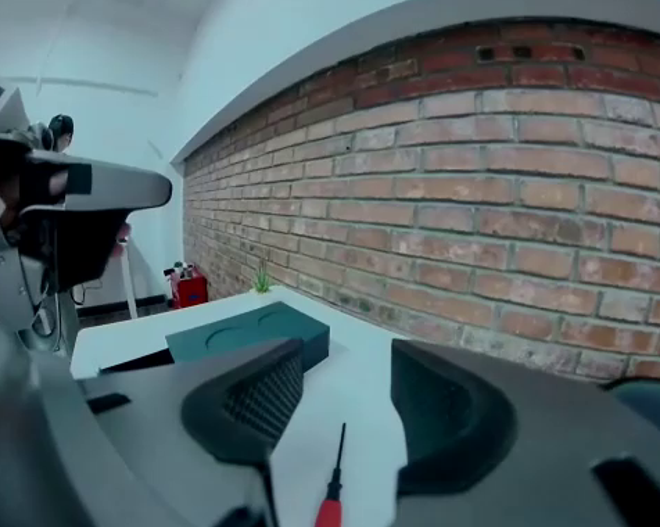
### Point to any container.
column 248, row 333

